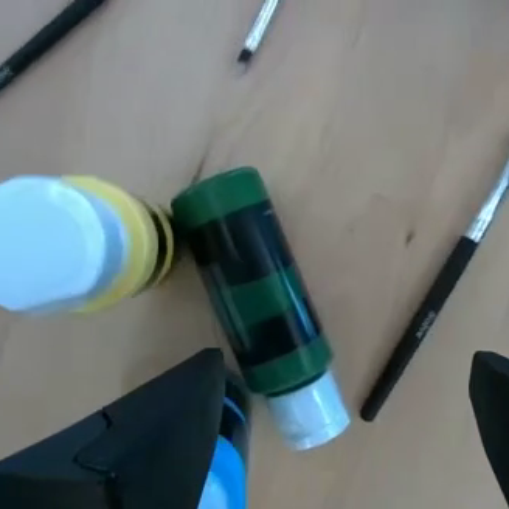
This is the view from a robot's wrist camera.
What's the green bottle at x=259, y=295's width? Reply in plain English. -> To fit around the green bottle at x=259, y=295, the fingers should spread 3.1 cm.
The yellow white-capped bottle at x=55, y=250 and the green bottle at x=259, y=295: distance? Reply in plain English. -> The real-world distance between the yellow white-capped bottle at x=55, y=250 and the green bottle at x=259, y=295 is approximately 8.0 cm.
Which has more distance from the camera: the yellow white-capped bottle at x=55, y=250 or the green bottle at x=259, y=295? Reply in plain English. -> Between the green bottle at x=259, y=295 and the yellow white-capped bottle at x=55, y=250, the greater distance from the camera belongs to the green bottle.
